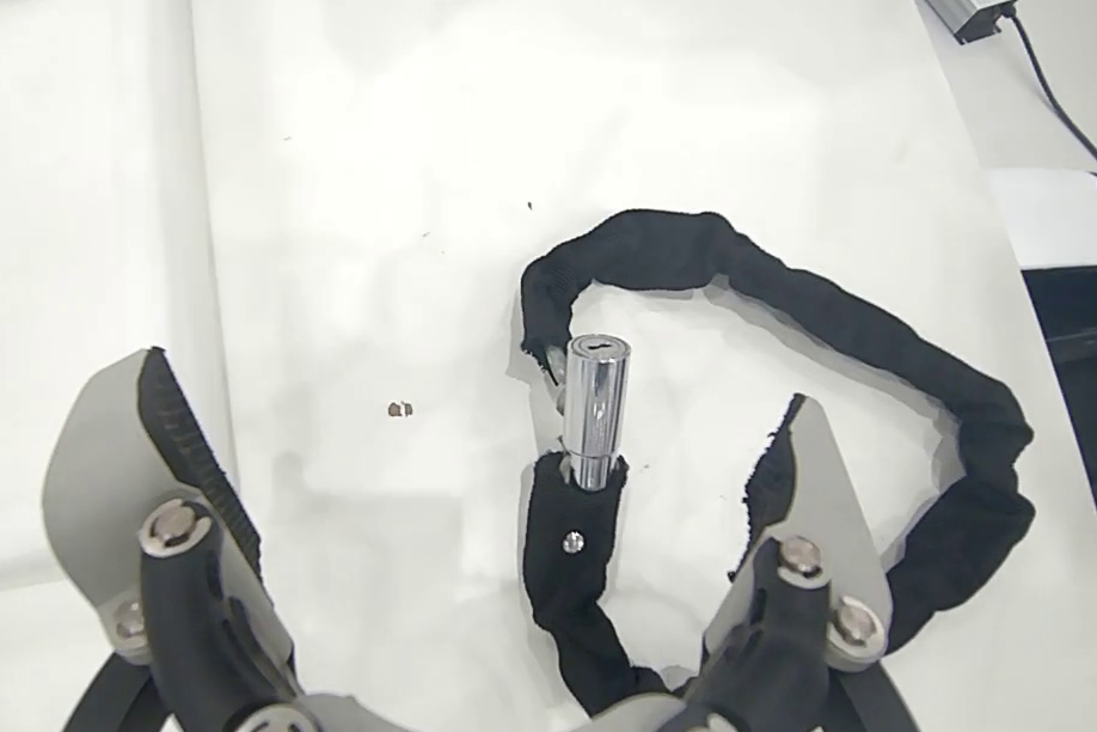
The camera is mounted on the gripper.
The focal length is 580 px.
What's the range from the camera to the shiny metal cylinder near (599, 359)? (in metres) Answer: Roughly 0.165 m
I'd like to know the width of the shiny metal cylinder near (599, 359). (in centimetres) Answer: Roughly 1.8 cm
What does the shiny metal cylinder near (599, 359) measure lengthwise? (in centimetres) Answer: Roughly 4.8 cm
